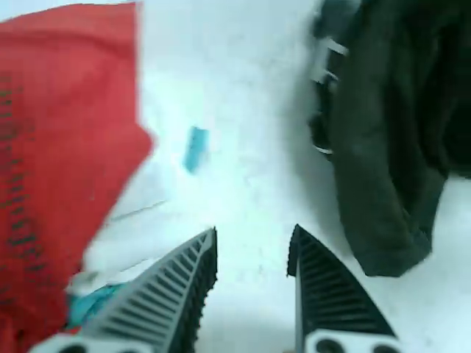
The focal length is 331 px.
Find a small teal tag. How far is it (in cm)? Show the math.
Pixel: (195, 147)
Edge pixels: (191, 173), (200, 129)
Apparent span = √((200 − 191)² + (173 − 129)²) = 45 px
Actual span ≈ 3.4 cm
Distance = focal length × actual span ÷ apparent span = 331 × 3.4 ÷ 45 = 25.0 cm
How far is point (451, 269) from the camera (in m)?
0.235
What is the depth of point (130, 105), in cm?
23.2
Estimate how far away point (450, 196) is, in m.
0.233
